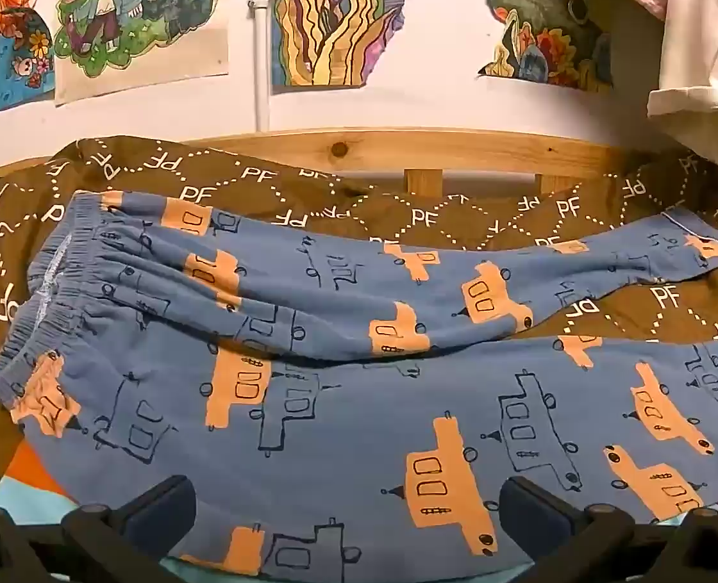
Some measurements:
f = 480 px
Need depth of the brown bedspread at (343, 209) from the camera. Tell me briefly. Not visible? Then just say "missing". I'd estimate 52.7 centimeters.
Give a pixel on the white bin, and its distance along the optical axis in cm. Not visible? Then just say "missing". missing
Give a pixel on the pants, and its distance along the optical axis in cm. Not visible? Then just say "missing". (343, 382), 29.7 centimeters
